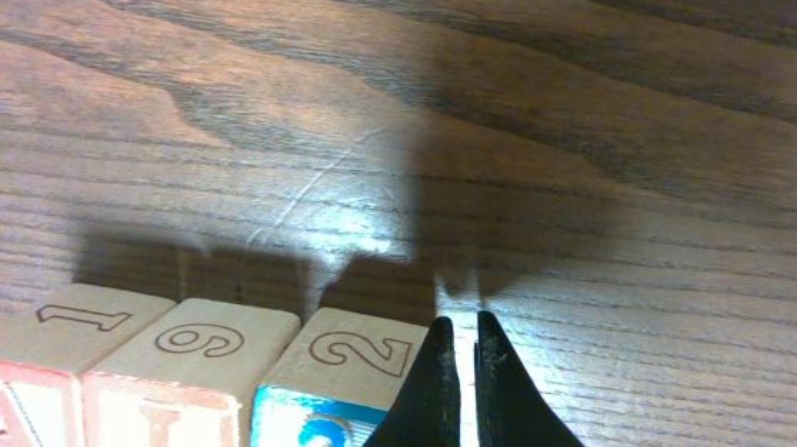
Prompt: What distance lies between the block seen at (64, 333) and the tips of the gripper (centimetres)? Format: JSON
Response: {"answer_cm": 8.1}

